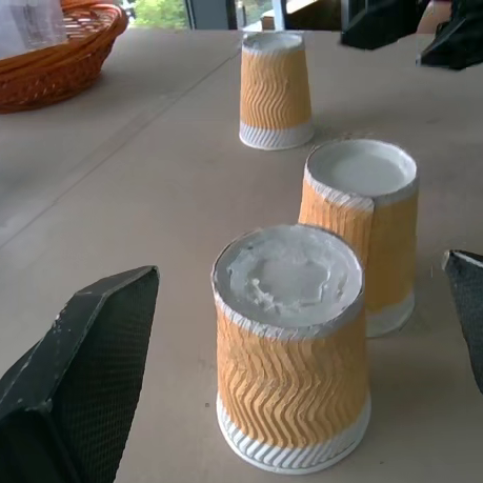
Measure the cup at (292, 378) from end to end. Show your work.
Actual size ~ 10.3 cm
Edge pixels: (286, 224), (296, 473)
Size in pixels = sqrt((296 - 286)**2 + (473 - 224)**2) = 249 px
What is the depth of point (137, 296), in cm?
8.9
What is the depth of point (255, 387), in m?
0.153
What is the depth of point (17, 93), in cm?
48.4
